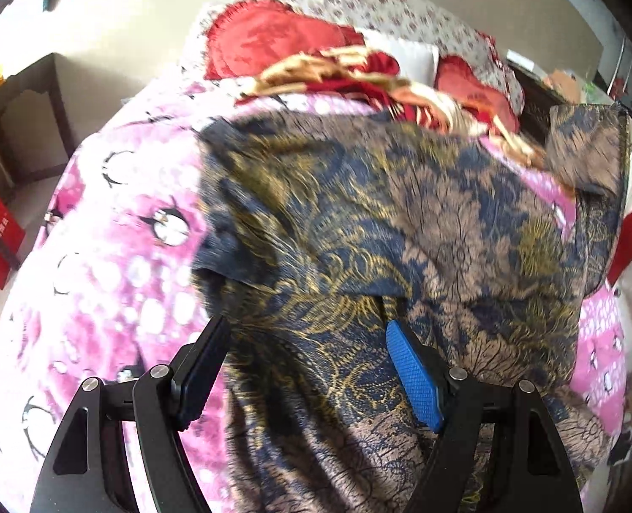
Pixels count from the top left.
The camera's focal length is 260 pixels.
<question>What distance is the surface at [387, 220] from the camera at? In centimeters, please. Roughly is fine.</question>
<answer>I'd estimate 21 centimeters.</answer>
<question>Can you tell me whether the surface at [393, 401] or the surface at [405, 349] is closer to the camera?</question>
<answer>Should be the surface at [405, 349].</answer>
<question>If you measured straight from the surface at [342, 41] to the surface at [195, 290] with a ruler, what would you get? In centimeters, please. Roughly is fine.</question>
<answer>I'd say 70 centimeters.</answer>
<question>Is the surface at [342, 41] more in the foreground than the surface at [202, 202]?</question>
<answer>no</answer>
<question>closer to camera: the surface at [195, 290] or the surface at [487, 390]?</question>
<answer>The surface at [487, 390] sits closer.</answer>
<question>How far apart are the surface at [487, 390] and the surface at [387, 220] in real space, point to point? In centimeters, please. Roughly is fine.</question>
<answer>Best guess: 16 centimeters.</answer>
